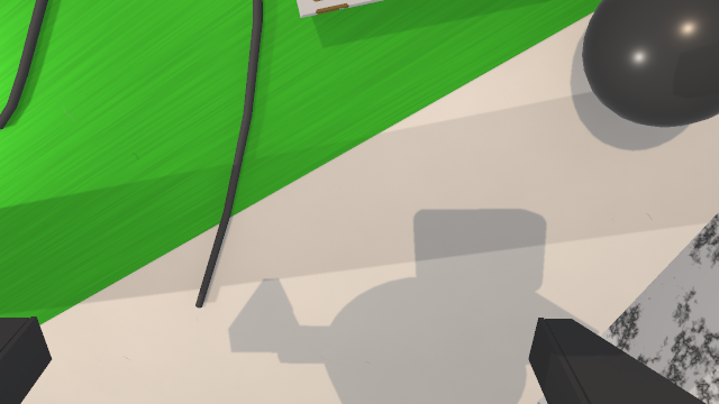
Question: How far off is the ball near (655, 60) from whoever took this picture (cm)? Use a full sentence.
Answer: The estimated depth of the ball near (655, 60) from the camera is 13.8 cm.

Question: quick q: point (6, 79) under 30 cm from the cam?
Answer: Yep

Question: Find the depth of point (683, 356). Use cm. Use a full sentence.
Answer: Point (683, 356) is at a depth of 49.5 cm.

Question: Estimate how far point (507, 245) lies from the ball near (655, 60) in the physical scene. Use cm. Use a full sentence.
Answer: From the ball near (655, 60) to point (507, 245) it is 10.5 cm.

Question: What's the camera's distance to point (376, 176) (cm)? Use a full sentence.
Answer: The range from the camera to point (376, 176) is 20.8 cm.

